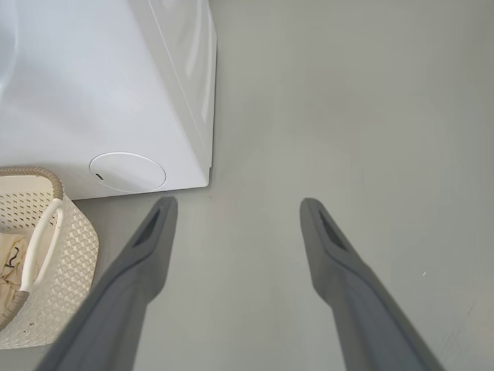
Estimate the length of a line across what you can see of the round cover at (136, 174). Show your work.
Actual size ≈ 10.3 cm
Edge pixels: (90, 162), (164, 182)
Apparent size = √((164 − 90)² + (182 − 162)²) = 77 px
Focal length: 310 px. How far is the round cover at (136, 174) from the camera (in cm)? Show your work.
Depth = focal length × actual size / apparent size = 310 × 10.3 / 77 = 41.5 cm
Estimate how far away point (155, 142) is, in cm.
38.5
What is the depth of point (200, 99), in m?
0.47
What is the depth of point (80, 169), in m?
0.43
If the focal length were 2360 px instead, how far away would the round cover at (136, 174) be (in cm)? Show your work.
Depth = focal length × actual size / apparent size = 2360 × 10.3 / 77 = 315.7 cm
